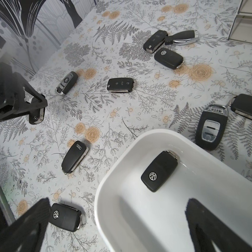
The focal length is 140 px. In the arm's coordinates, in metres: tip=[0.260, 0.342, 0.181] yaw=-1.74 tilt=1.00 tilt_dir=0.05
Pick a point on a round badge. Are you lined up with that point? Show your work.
Round badge: at (153, 176)
Where the gripper would land if it went straight down: (149, 208)
Error right in the image ≈ 0.012 m
Error up in the image ≈ 0.042 m
Image right, in the arm's axes = (cos(yaw), sin(yaw)) = (cos(-1.74), sin(-1.74)) = (-0.168, -0.986)
Image up, in the arm's axes = (-sin(yaw), cos(yaw)) = (0.986, -0.168)
Move = error right · image right + error up · image up = 0.012 · (-0.168, -0.986) + 0.042 · (0.986, -0.168) = (0.039, -0.019) m
Goal = tip + move = (0.260, 0.342) + (0.039, -0.019) = (0.299, 0.323) m
Distance to move = √(0.039² + (-0.019)²) = 0.043 m
Lined up (within 0.02 m)? 0.043 ≥ 0.02, so no
